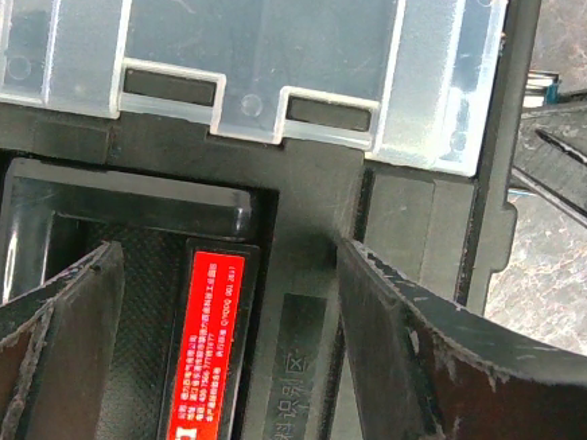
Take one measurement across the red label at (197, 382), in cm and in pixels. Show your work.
Physical size ≈ 1.4 cm
Edge pixels: (175, 379), (224, 386)
Size in the image = √((224 - 175)² + (386 - 379)²) = 49 px
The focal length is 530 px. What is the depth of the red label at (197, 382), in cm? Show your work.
Distance = focal length · physical size / size in the image = 530 · 1.4 / 49 = 15.1 cm
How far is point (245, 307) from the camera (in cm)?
14.9
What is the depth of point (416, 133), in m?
0.151
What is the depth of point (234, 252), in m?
0.148
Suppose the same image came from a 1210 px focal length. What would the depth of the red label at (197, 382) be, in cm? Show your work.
Distance = focal length · physical size / size in the image = 1210 · 1.4 / 49 = 34.6 cm
